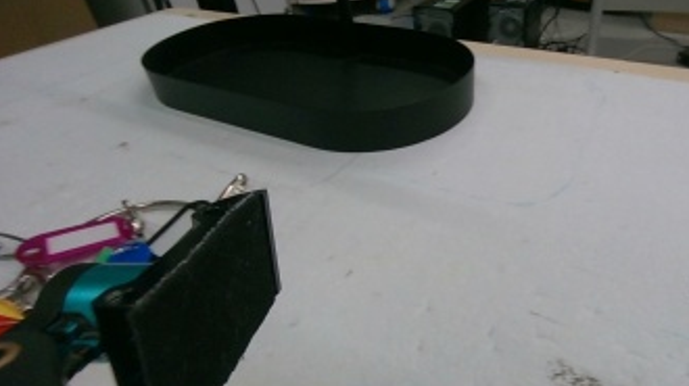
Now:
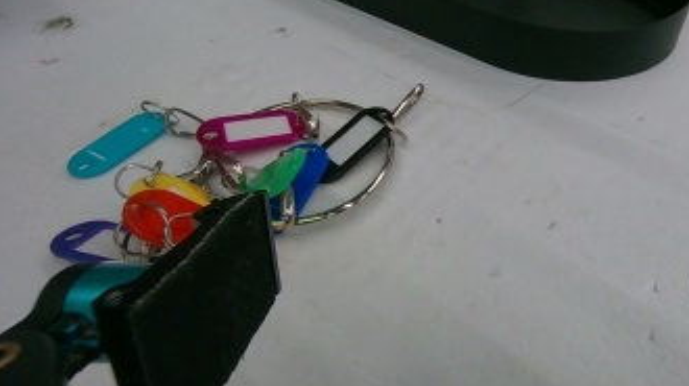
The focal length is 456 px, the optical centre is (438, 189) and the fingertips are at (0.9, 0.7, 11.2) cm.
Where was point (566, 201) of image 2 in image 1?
[363, 251]
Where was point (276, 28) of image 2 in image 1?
[118, 143]
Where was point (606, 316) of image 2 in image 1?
[384, 338]
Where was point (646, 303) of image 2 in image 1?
[418, 321]
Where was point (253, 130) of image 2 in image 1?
[79, 240]
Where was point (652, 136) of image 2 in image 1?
[442, 185]
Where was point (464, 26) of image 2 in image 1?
[286, 119]
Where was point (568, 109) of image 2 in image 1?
[376, 174]
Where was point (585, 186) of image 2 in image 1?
[381, 236]
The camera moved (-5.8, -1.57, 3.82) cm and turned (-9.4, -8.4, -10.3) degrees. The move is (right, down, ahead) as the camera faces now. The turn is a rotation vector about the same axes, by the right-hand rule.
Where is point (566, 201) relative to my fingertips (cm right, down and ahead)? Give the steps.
In image 1: (363, 251)
Lens distortion: small
Corrected for the turn = (363, 251) rotated by (9.4, 8.4, 10.3) degrees = (428, 168)
Disparity in x = 428 − 566 = -138 px
Pixels from centre = 428 − 438 = -10 px
Depth = (focal length × move right − pixels from centre × move ahead) ÷ disparity = (456 × (-5.8) − (-10) × 3.82) ÷ (-138) = (-2644.8 − (-38.2)) ÷ (-138) = -2606.6 ÷ (-138) = 18.9 cm
Right of the camera = (x − centre x) × depth ÷ focal length = (566 − 438) × 18.9 ÷ 456 = 5.3 cm
Down from the camera = (y − centre y) × depth ÷ focal length = (201 − 189) × 18.9 ÷ 456 = 0.5 cm
From the fingertips = (right, down, depth) − fingertips = (5.3, 0.5, 18.9) − (0.9, 0.7, 11.2) = (4.4, -0.2, 7.7) cm
Between the fingers? no
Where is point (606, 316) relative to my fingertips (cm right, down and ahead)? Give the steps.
In image 1: (384, 338)
Lens distortion: small
Corrected for the turn = (384, 338) rotated by (9.4, 8.4, 10.3) degrees = (434, 252)
Disparity in x = 434 − 606 = -172 px
Pixels from centre = 434 − 438 = -4 px
Depth = (focal length × move right − pixels from centre × move ahead) ÷ disparity = (456 × (-5.8) − (-4) × 3.82) ÷ (-172) = (-2644.8 − (-15.28)) ÷ (-172) = -2629.52 ÷ (-172) = 15.3 cm
Right of the camera = (x − centre x) × depth ÷ focal length = (606 − 438) × 15.3 ÷ 456 = 5.6 cm
Down from the camera = (y − centre y) × depth ÷ focal length = (316 − 189) × 15.3 ÷ 456 = 4.3 cm
From the fingertips = (right, down, depth) − fingertips = (5.6, 4.3, 15.3) − (0.9, 0.7, 11.2) = (4.7, 3.6, 4.1) cm
Between the fingers? no
